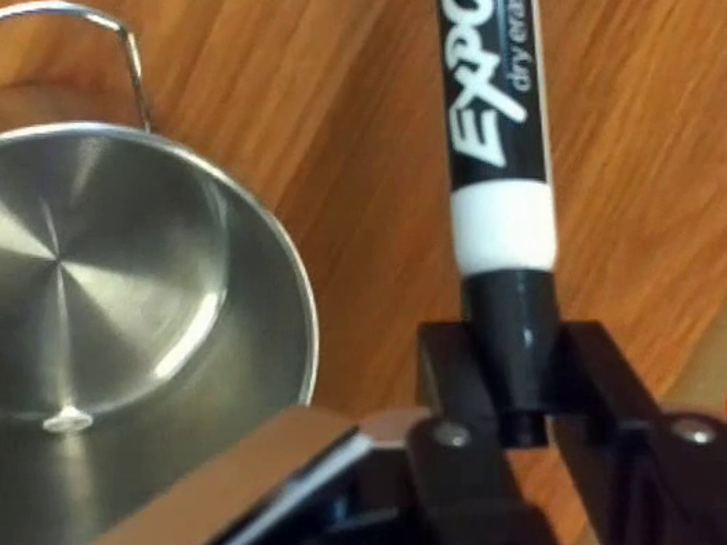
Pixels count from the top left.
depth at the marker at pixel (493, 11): 6 inches
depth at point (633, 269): 12 inches
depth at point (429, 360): 6 inches
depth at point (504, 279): 6 inches
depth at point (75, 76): 10 inches
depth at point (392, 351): 12 inches
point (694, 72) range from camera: 12 inches
